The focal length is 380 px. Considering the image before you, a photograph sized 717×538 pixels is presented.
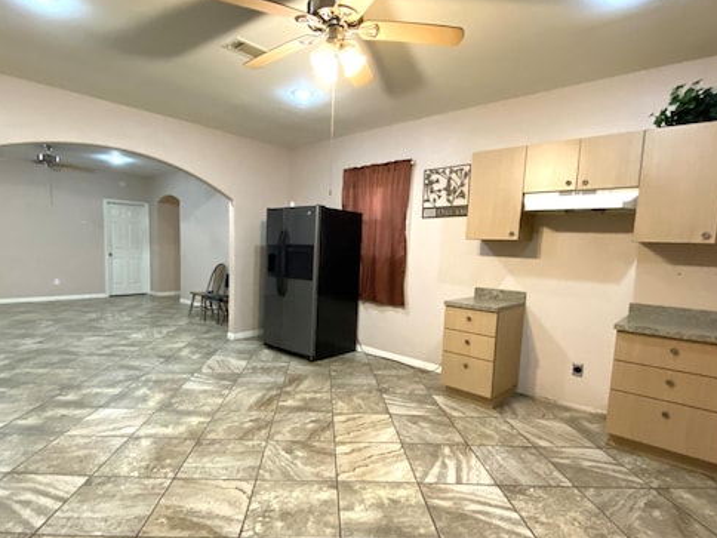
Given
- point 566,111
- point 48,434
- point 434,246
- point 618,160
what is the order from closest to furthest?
point 48,434 < point 618,160 < point 566,111 < point 434,246

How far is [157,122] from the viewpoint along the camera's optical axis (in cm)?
421

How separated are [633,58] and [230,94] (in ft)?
10.5

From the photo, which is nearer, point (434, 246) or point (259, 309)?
point (434, 246)

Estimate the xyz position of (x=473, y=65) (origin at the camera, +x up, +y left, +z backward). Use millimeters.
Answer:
(1506, -840, -3033)

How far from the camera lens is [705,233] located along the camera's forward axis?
2.62 meters

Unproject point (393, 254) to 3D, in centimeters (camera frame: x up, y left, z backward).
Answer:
(16, -38, -450)

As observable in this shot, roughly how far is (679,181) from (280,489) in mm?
3139

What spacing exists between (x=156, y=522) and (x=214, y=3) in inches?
111

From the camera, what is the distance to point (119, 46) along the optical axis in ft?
8.99

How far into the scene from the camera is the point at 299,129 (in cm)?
475

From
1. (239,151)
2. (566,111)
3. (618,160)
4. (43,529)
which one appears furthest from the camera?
(239,151)

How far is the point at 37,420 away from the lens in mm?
2576

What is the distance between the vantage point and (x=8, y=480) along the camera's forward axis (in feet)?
6.22

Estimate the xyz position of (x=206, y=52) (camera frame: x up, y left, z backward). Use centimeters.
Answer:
(158, 113, -284)

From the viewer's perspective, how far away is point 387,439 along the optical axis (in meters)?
2.64

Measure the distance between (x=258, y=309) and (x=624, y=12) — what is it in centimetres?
473

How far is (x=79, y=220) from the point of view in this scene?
777cm

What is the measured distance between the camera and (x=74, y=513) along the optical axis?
1701 mm

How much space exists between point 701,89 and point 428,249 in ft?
7.68

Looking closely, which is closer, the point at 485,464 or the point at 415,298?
the point at 485,464

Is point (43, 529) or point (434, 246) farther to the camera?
point (434, 246)

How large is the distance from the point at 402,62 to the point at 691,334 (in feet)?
8.57
